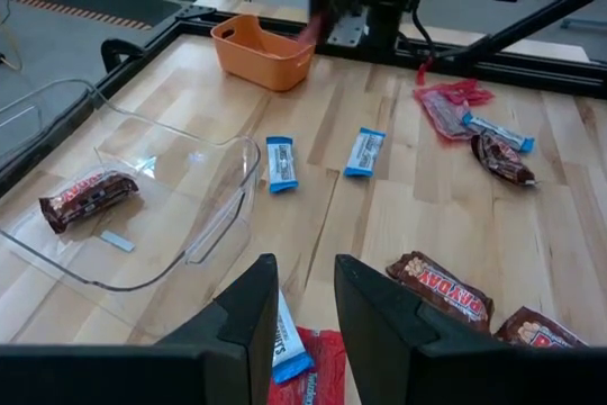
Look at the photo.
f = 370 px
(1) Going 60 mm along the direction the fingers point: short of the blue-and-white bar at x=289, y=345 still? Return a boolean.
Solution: true
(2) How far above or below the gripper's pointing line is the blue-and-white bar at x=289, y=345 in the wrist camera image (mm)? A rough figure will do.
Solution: down 145
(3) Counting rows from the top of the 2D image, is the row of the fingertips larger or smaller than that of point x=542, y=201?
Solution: larger
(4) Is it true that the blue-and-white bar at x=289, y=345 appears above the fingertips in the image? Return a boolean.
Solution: false
